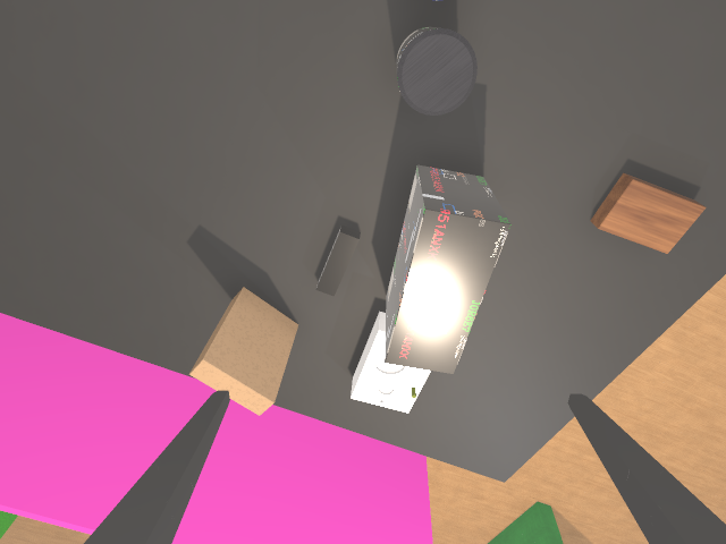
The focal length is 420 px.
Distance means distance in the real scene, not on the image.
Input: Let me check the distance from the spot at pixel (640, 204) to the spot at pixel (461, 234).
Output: 253mm
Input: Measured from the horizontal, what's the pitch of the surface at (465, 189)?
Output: 90 deg
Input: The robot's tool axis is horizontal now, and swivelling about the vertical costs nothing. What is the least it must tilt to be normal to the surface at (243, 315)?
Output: 0 deg
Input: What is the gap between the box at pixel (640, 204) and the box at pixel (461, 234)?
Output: 147mm
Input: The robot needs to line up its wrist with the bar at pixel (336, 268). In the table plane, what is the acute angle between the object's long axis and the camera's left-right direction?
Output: 68 deg
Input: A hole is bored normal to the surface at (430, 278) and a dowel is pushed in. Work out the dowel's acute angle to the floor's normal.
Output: 0 deg
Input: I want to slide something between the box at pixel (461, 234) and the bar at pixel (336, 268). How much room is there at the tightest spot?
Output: 53mm
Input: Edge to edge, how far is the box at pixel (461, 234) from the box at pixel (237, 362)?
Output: 145mm
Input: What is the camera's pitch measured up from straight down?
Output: 31 deg
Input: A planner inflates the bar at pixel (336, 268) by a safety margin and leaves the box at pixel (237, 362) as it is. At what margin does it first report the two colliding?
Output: 82mm
